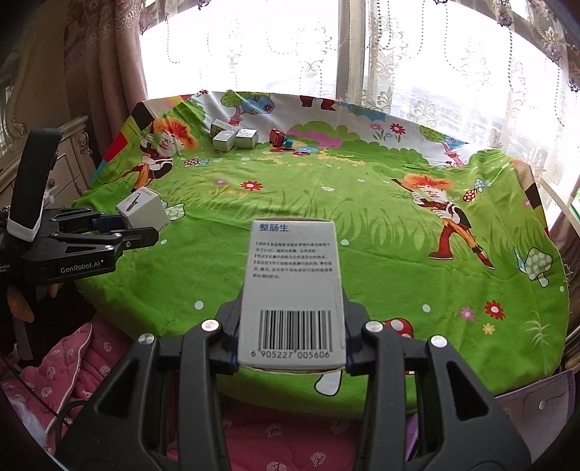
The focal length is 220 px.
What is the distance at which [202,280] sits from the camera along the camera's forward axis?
0.717ft

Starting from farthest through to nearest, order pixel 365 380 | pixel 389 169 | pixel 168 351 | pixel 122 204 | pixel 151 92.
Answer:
pixel 151 92
pixel 389 169
pixel 122 204
pixel 365 380
pixel 168 351

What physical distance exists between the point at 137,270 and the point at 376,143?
56.7 cm

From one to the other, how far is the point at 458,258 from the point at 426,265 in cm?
5.9

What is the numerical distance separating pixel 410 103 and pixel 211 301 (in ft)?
2.155

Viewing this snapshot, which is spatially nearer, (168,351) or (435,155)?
(168,351)

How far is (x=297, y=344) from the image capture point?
71 mm

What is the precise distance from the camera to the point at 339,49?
477mm

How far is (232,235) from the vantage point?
0.891 feet

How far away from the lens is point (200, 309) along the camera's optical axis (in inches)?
7.51

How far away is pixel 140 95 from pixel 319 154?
60.0 cm

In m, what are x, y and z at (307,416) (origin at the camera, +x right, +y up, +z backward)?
(0.012, -0.156, -0.133)

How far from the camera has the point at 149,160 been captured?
41.0 cm

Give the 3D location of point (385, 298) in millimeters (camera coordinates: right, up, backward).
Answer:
(92, -74, -202)

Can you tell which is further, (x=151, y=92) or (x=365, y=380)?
(x=151, y=92)

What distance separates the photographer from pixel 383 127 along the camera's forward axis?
0.531m

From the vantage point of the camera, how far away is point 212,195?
1.137 ft

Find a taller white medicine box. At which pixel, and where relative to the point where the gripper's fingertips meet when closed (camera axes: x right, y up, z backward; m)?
(293, 290), offset (-0.001, 0.011, 0.045)
